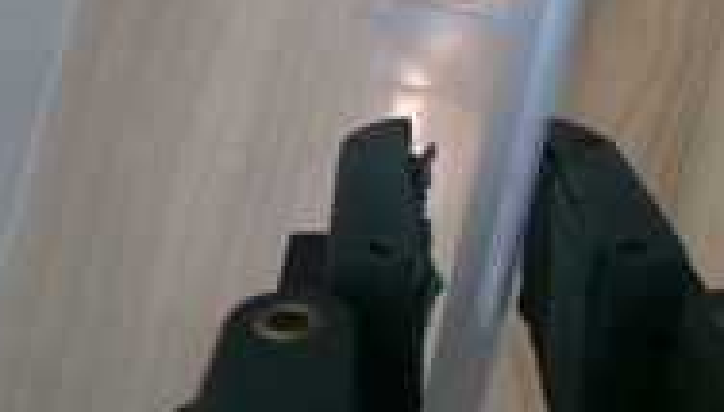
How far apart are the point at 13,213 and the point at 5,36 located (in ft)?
0.15

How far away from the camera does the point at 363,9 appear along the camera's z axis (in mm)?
183

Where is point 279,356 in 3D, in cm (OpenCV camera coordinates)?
(-0.7, 1.2, 7.0)

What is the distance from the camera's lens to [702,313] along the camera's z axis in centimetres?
7.2

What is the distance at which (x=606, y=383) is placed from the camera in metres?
0.08

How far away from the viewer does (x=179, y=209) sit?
0.19 meters

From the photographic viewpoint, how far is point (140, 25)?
0.20 m

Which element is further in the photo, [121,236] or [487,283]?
[121,236]

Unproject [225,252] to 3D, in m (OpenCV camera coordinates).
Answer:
(-0.031, 0.010, 0.190)

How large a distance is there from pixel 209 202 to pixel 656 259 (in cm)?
13.2

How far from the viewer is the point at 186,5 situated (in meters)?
0.20

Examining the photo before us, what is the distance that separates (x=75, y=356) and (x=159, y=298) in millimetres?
25

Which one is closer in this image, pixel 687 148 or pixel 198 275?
pixel 687 148

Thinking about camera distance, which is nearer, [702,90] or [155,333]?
[702,90]

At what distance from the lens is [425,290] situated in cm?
8.3

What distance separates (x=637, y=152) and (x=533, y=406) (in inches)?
2.17

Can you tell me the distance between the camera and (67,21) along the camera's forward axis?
20.4 centimetres

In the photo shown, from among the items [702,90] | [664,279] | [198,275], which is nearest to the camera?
[664,279]

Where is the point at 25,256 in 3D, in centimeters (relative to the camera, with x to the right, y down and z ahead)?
(-8.1, 1.2, 20.4)

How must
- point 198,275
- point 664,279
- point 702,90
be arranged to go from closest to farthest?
1. point 664,279
2. point 702,90
3. point 198,275

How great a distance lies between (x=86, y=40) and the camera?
0.665ft

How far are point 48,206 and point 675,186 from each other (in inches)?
5.63
